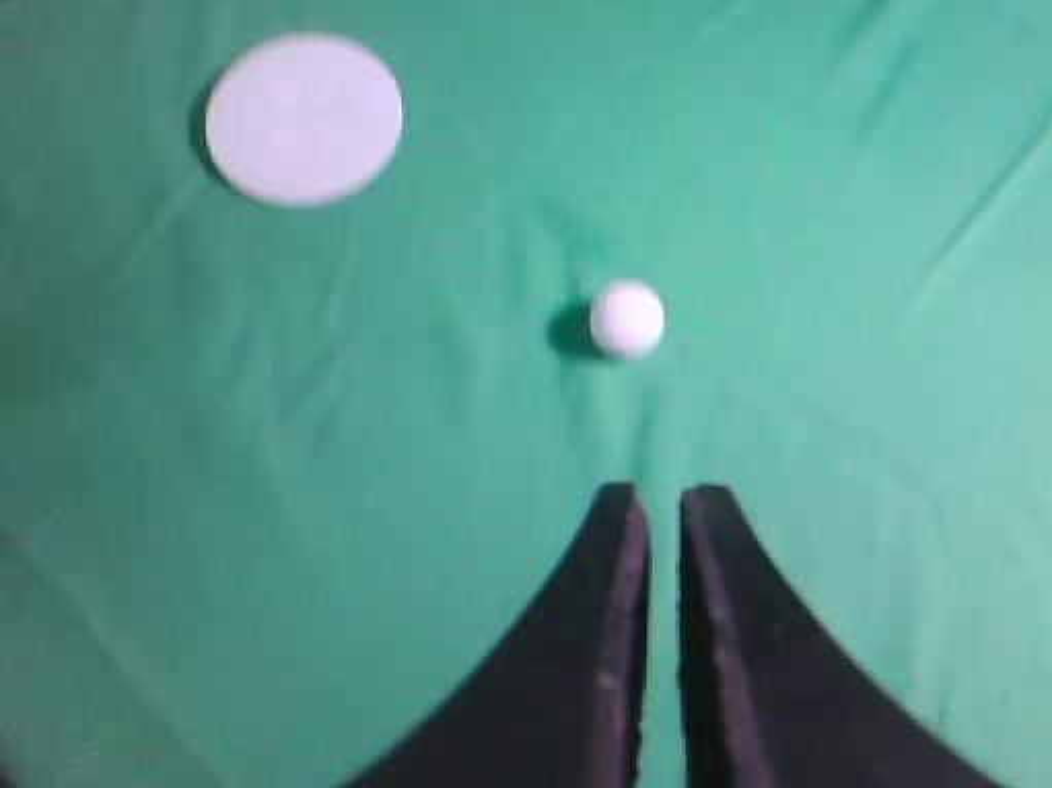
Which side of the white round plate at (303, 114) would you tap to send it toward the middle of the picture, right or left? Left
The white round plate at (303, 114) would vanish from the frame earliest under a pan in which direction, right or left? Right
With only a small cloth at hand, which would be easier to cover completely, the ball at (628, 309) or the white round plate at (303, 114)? The ball
